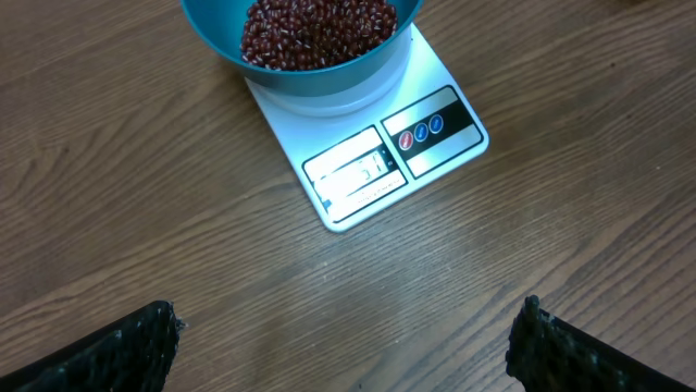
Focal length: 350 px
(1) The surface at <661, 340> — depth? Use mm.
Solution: 259 mm
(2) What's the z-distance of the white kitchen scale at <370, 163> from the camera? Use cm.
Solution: 28.2 cm
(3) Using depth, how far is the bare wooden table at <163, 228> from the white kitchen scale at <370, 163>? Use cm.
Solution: 18.0 cm
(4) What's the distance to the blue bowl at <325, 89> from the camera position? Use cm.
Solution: 24.3 cm
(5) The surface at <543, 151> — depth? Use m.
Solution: 0.298 m
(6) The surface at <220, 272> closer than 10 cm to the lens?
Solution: no
